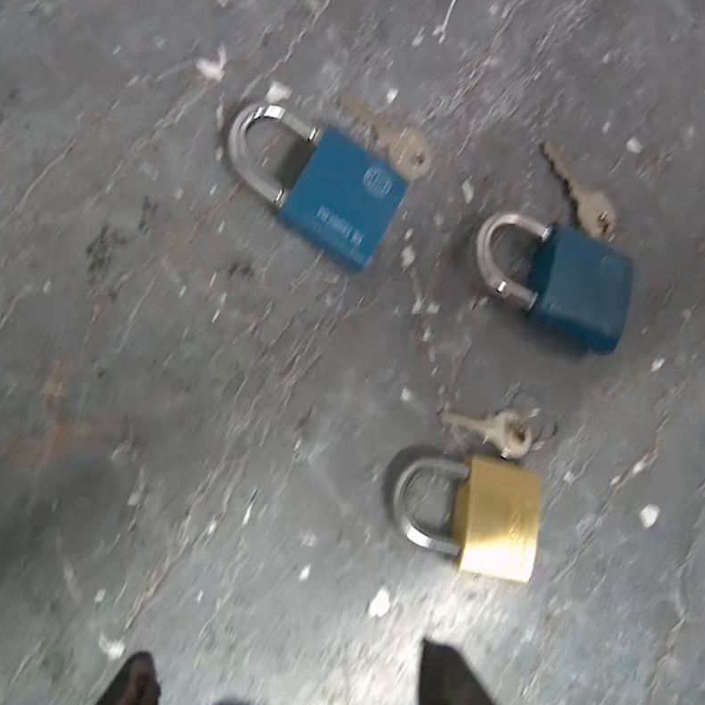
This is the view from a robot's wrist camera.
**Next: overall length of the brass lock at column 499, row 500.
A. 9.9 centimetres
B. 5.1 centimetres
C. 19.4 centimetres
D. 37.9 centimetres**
B

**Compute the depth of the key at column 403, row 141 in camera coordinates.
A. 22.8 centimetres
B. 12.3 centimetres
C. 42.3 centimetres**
A

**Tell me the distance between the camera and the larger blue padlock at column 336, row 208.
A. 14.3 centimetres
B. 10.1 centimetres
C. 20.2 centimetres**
C

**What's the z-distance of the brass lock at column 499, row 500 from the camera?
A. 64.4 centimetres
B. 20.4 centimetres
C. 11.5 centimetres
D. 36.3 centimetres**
B

